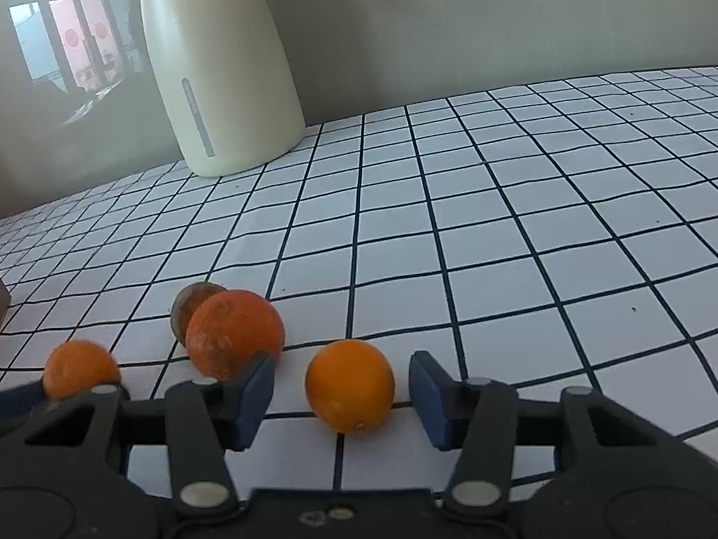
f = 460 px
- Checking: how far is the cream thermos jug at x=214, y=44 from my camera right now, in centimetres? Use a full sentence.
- The camera is separated from the cream thermos jug at x=214, y=44 by 37.4 centimetres.
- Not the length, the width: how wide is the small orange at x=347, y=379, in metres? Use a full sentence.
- The small orange at x=347, y=379 is roughly 0.028 metres across.
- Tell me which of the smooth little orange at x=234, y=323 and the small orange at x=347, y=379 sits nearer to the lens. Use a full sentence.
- Between the smooth little orange at x=234, y=323 and the small orange at x=347, y=379, the one closer to the camera is the small orange.
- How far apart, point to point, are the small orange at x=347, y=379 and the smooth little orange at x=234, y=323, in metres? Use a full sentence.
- From the small orange at x=347, y=379 to the smooth little orange at x=234, y=323 it is 0.065 metres.
